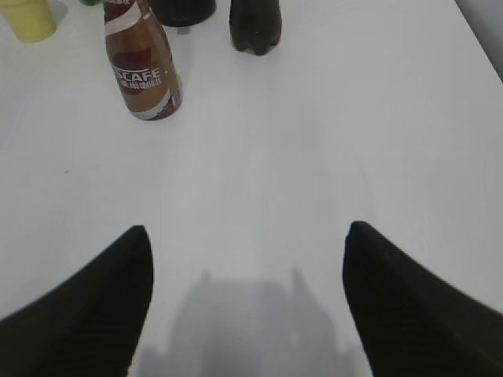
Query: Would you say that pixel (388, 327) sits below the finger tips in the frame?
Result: Yes
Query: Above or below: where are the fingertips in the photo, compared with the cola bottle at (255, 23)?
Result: Below
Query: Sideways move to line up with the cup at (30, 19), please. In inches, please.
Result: Left 9.3 inches
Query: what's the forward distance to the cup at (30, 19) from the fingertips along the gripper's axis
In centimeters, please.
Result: 37.2 centimeters
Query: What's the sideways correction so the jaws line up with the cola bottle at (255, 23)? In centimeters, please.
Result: Right 1.3 centimeters
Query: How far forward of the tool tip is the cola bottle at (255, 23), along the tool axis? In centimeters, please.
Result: 31.6 centimeters
